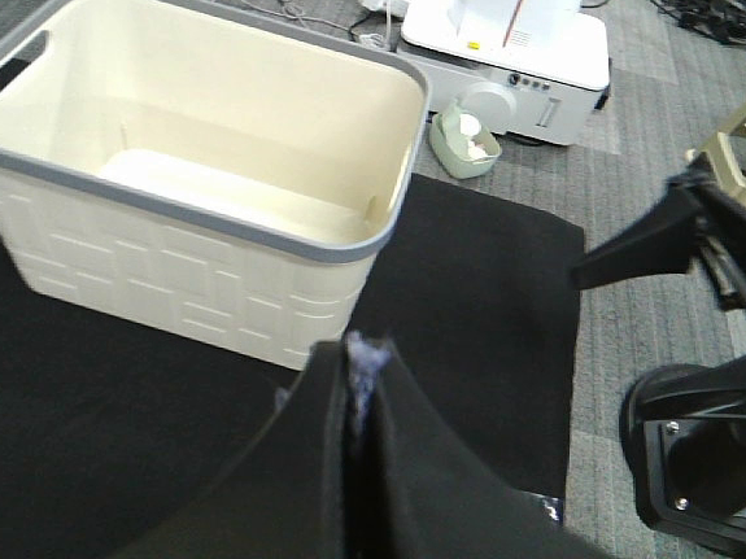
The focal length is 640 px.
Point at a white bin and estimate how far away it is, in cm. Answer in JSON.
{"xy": [192, 170], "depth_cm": 75.7}
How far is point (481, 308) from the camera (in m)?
0.688
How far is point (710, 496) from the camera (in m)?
0.528
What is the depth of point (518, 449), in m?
0.590
